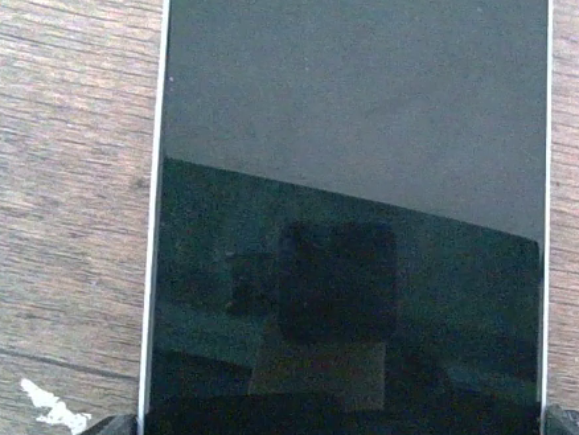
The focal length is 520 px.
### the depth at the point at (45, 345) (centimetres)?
10.1 centimetres

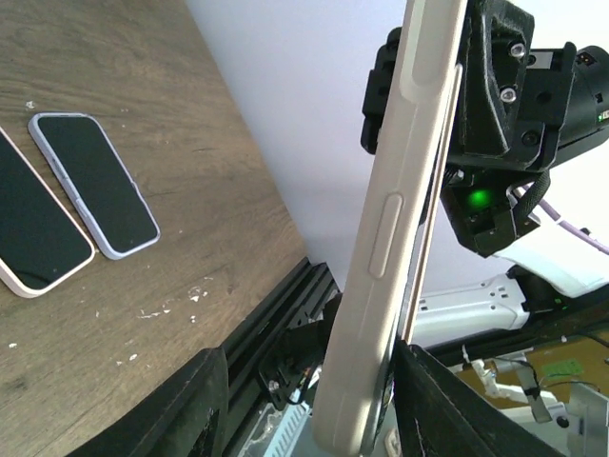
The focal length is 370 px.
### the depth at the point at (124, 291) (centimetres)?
35.9 centimetres

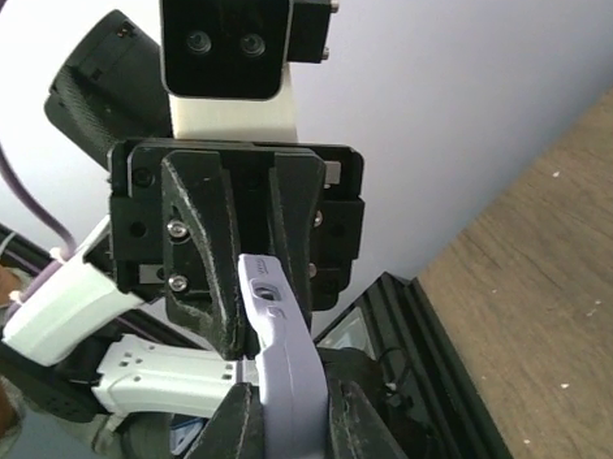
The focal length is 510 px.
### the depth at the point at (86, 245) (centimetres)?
34.5 centimetres

